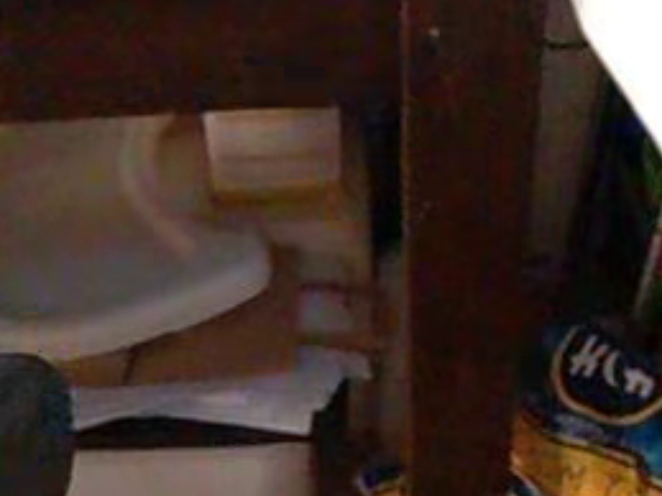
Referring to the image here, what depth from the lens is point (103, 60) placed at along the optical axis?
0.47 metres

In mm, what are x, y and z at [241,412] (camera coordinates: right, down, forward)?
(-76, 136, 855)

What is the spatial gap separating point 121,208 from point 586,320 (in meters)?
0.45

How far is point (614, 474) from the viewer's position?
83.0 cm

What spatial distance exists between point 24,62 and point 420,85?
17.5cm

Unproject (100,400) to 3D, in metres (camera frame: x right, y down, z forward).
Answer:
(-0.192, 0.126, 0.854)

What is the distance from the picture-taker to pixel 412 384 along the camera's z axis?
57.1 centimetres

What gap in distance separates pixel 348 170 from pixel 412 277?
0.54 meters

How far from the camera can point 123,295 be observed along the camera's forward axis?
0.91 meters

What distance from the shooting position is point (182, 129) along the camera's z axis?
112.6cm

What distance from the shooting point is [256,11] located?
17.94 inches

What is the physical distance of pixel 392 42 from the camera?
1.519ft

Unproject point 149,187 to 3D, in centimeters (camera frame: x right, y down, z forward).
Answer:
(-18.1, -5.9, 104.3)

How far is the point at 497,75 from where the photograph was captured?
46.0cm

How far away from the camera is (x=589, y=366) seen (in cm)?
89.8
